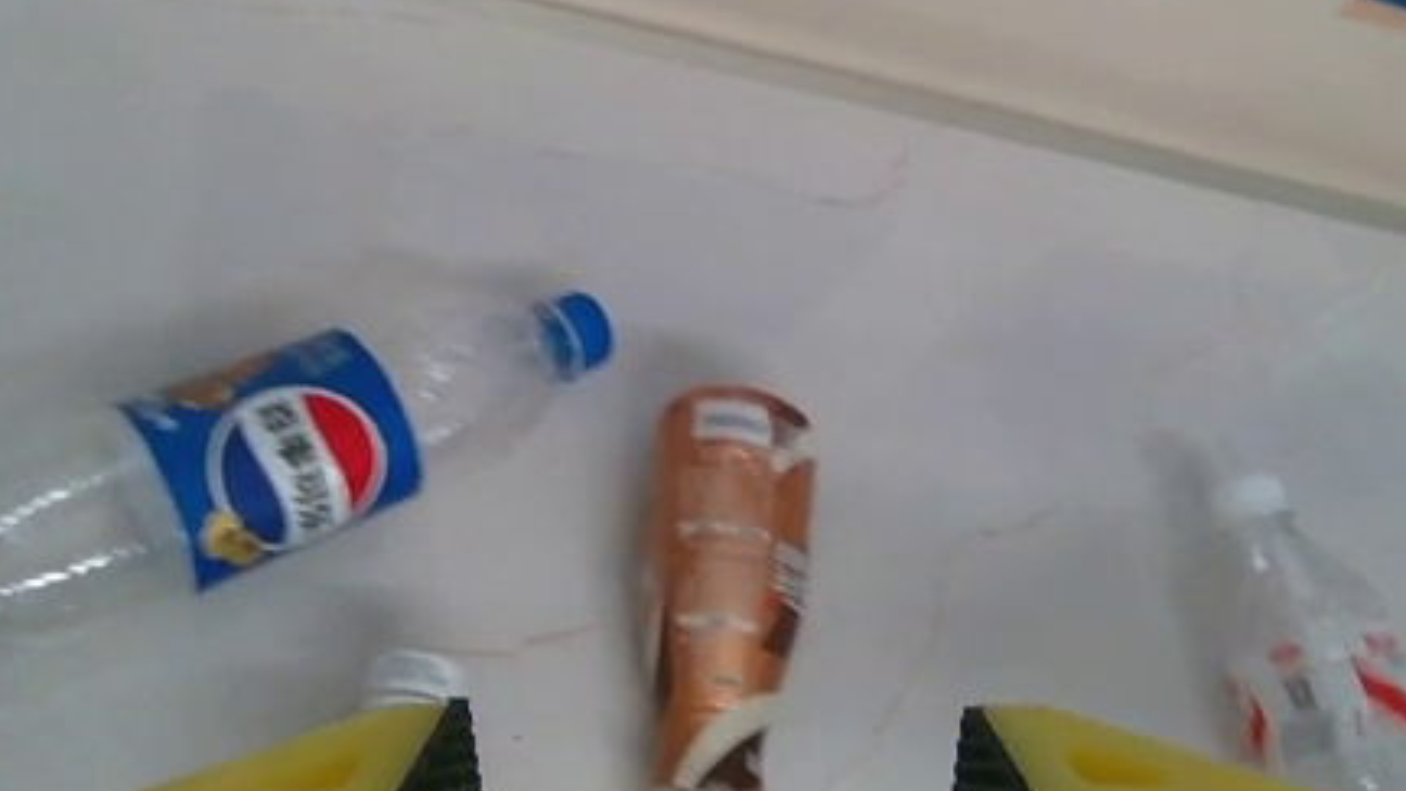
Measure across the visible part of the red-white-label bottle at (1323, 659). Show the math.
Actual size: about 6.8 cm
Edges: (1235, 698), (1390, 631)
Apparent size = sqrt((1390 - 1235)^2 + (698 - 631)^2) = 169 px
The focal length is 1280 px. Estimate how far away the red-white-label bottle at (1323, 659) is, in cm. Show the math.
Distance = focal length * actual size / apparent size = 1280 * 6.8 / 169 = 51.5 cm
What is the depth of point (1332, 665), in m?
0.508
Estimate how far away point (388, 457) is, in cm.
40.1
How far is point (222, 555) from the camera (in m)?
0.371
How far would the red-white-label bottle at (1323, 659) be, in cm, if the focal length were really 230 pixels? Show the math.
Distance = focal length * actual size / apparent size = 230 * 6.8 / 169 = 9.3 cm
